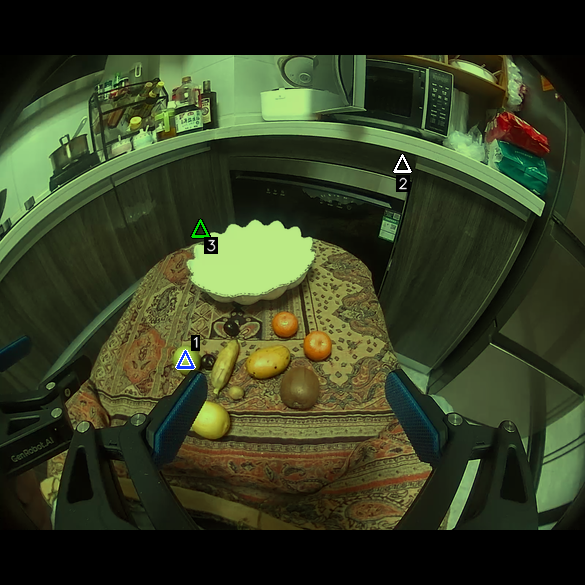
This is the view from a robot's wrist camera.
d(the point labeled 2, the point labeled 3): 27.2 in
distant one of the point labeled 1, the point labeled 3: the point labeled 3
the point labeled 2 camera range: 16.1 in
